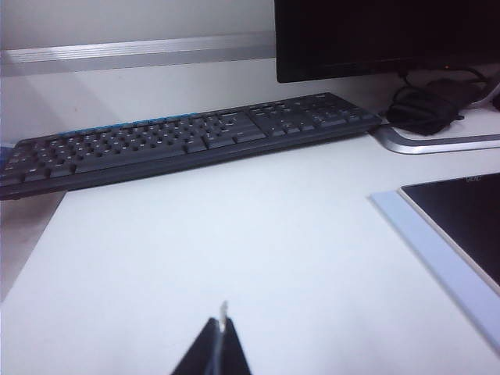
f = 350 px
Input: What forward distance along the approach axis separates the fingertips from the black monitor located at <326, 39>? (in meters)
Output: 0.346 meters
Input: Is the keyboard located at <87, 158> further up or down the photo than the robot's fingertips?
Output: up
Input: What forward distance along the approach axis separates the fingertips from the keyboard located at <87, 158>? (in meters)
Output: 0.283 meters
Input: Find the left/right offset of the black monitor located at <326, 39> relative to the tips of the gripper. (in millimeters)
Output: right: 81 millimeters
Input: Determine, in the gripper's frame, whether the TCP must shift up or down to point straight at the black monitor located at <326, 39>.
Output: up
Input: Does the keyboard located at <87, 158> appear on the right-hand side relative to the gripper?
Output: no
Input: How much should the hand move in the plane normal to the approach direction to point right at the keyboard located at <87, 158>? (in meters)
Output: left: 0.174 meters, then down: 0.077 meters
